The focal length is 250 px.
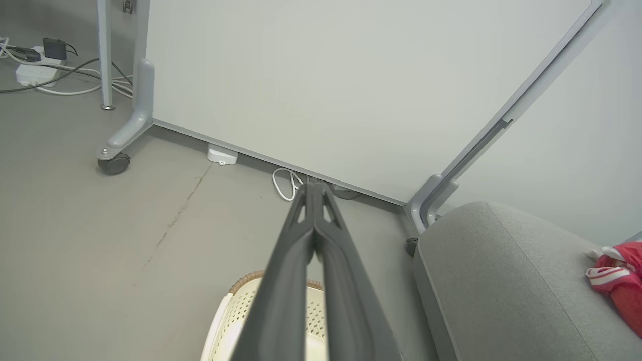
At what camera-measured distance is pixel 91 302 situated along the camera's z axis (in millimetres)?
400

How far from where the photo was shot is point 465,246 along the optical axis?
55.9 cm

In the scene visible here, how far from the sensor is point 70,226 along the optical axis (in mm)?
472

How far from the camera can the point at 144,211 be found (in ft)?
1.857

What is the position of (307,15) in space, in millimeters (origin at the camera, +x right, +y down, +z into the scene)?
(-30, -365, 561)

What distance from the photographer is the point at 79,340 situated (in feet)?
1.170

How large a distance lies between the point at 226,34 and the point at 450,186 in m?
0.854

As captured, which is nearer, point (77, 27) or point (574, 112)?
point (574, 112)

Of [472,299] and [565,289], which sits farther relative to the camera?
[472,299]

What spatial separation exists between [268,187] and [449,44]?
2.129 ft

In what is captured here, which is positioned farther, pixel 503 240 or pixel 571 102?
pixel 571 102

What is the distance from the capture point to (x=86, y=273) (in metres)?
0.426

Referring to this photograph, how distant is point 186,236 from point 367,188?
588mm

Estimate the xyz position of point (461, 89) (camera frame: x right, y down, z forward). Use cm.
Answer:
(39.4, -23.1, 67.4)

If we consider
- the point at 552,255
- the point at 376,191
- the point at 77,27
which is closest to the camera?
the point at 552,255

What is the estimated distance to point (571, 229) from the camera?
1035 millimetres

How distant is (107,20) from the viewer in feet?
2.097

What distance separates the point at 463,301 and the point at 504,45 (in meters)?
0.629

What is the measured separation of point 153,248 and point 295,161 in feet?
1.475

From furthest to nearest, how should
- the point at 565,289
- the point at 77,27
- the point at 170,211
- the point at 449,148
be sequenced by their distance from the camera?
the point at 77,27
the point at 449,148
the point at 170,211
the point at 565,289

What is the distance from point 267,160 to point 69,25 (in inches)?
47.38

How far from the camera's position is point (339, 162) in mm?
816

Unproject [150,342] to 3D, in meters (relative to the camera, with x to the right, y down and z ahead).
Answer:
(-0.286, 0.286, 0.396)
